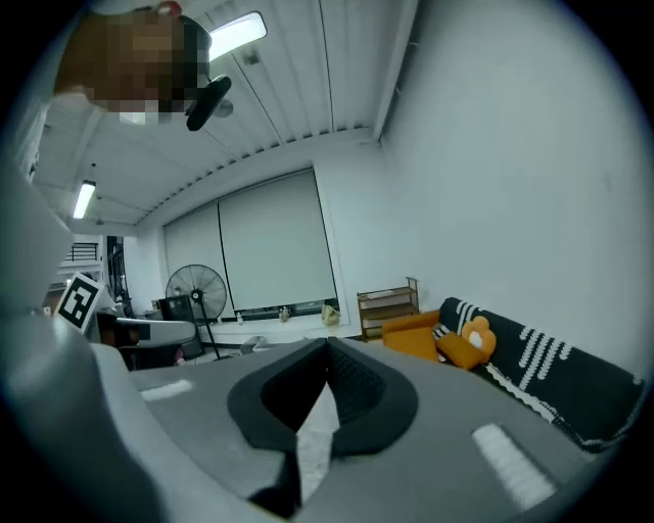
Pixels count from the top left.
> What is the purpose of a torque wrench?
A torque wrench is used to tighten a nut or bolt to a specified torque.
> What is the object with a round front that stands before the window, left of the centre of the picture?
It is a standing fan.
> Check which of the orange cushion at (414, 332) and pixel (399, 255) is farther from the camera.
Pixel (399, 255) lies farther out.
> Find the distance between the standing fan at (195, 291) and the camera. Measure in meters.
Depth: 1.63 metres.
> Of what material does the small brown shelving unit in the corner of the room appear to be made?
Most likely wood.
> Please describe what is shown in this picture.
A wide-angle view shows a black gripper above a grey surface in a white-walled room, with a covered window, a standing fan, a brown shelf, a seat with orange cushions and a black-and-white patterned covering, and a partly visible person whose face is blurred.
